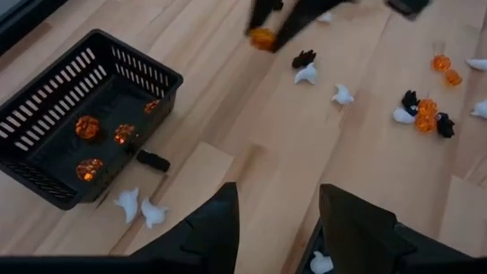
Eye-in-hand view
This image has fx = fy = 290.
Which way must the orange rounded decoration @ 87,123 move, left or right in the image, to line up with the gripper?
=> right
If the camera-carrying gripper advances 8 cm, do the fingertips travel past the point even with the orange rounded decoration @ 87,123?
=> no
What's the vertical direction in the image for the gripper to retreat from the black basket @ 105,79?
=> down
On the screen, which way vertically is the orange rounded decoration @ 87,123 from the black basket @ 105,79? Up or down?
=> down
